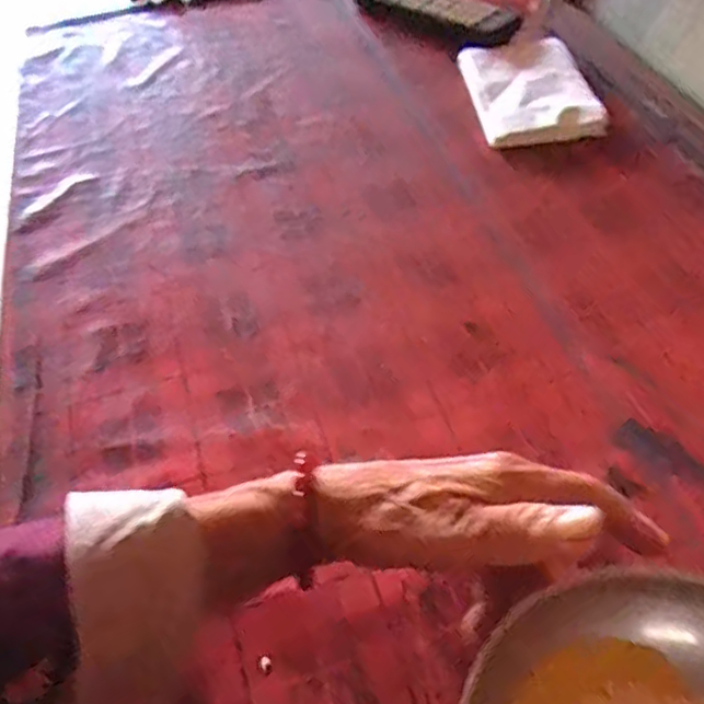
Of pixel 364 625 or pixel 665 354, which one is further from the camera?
pixel 665 354

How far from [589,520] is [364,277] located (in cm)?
26.1

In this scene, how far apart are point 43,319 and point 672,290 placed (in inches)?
16.32

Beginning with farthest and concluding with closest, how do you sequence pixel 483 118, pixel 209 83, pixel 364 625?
pixel 209 83 > pixel 483 118 > pixel 364 625

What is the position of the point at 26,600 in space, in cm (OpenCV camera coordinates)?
(-12.0, 9.2, 25.7)

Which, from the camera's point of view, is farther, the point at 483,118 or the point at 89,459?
the point at 483,118

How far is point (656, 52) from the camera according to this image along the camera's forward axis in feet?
1.88

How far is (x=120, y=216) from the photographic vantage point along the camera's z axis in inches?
21.07

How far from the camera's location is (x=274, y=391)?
0.42m

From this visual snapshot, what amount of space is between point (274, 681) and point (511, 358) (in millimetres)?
224

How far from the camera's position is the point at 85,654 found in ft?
0.89

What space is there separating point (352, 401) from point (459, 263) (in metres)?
0.13

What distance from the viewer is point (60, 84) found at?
0.67 m

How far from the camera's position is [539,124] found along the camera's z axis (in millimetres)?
565

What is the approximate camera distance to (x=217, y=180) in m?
0.56

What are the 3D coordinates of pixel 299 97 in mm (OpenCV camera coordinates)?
(-47, -226, 627)

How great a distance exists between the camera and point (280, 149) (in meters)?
0.58

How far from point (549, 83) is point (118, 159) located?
1.200 feet

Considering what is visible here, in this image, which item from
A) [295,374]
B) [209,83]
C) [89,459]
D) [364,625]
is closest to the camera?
[364,625]

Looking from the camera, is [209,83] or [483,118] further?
[209,83]

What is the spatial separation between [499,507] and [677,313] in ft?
0.80

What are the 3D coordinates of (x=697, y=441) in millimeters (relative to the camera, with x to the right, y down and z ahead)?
(188, 49, 377)

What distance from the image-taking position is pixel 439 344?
1.416ft
